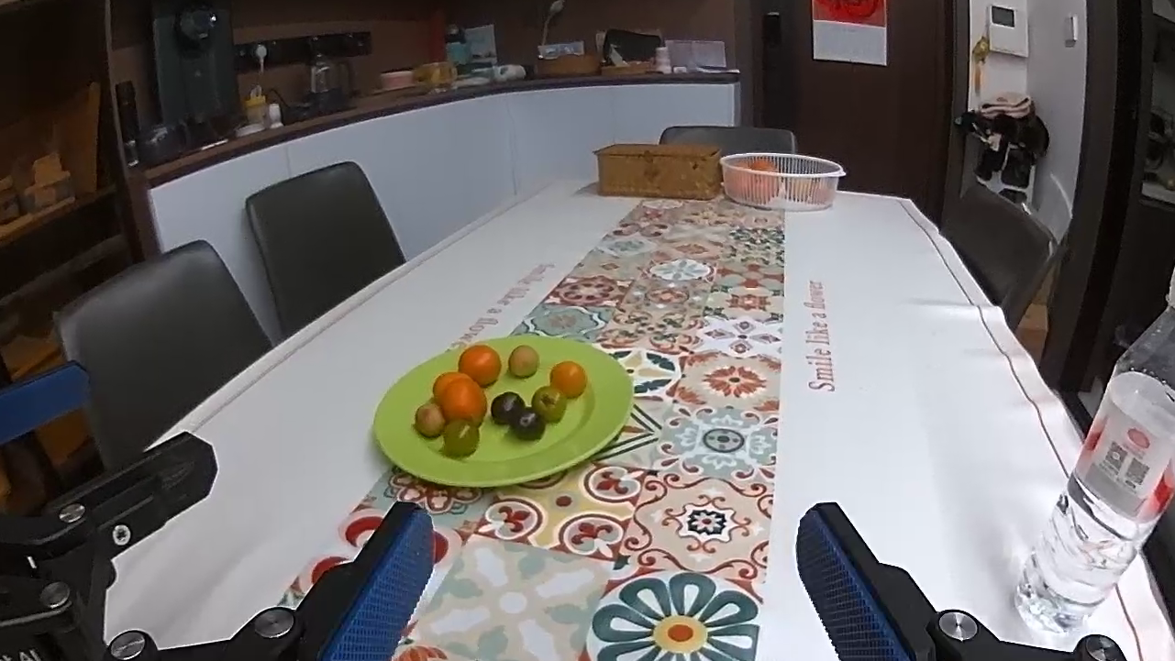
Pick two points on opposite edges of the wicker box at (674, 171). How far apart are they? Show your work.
True size ≈ 26.2 cm
Endpoints: (598, 171), (720, 171)
Size in pixels = 720 - 598 = 122 px
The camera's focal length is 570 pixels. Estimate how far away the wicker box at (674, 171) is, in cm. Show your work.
Depth = focal length * true size / size in pixels = 570 * 26.2 / 122 = 122.4 cm
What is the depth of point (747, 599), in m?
0.304
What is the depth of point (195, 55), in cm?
106.1
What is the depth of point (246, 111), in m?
1.292
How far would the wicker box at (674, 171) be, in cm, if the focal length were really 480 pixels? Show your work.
Depth = focal length * true size / size in pixels = 480 * 26.2 / 122 = 103.1 cm
